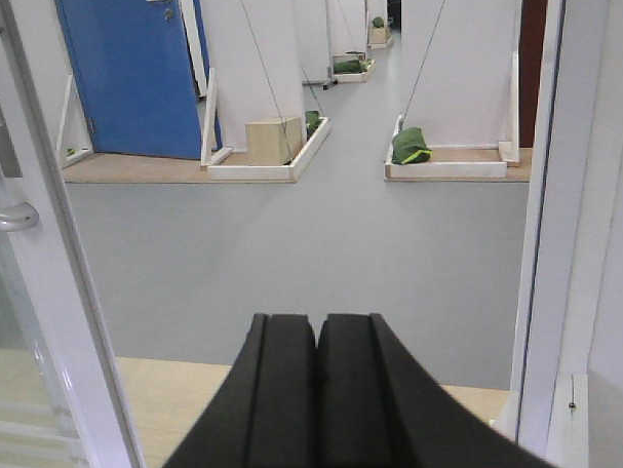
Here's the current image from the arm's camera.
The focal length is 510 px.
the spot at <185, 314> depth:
179 cm
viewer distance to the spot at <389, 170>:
284 cm
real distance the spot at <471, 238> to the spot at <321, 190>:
93 cm
